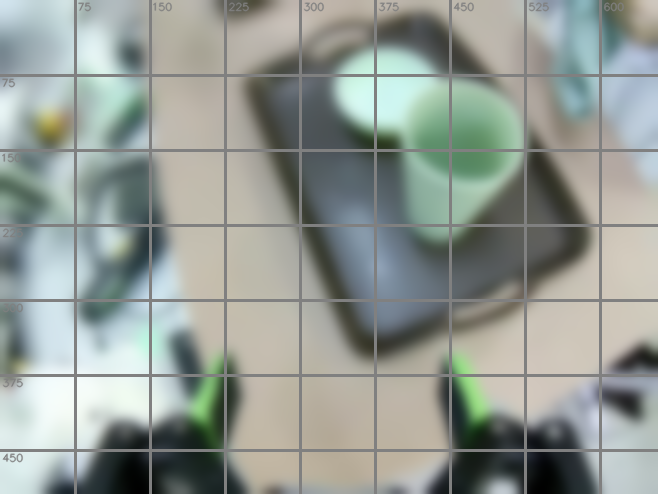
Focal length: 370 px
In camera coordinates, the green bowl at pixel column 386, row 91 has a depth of 15.2 in.
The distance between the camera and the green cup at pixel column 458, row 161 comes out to 12.6 in.
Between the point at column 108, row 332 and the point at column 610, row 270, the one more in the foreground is the point at column 610, row 270.
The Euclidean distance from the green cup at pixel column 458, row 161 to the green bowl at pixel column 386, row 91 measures 5.1 in.
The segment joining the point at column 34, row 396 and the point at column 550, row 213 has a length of 23.6 in.
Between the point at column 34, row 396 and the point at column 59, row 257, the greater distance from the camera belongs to the point at column 59, row 257.
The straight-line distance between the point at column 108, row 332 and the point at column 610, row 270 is 29.8 in.
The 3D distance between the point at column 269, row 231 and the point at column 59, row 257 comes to 21.7 in.
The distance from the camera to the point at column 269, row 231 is 16.2 in.
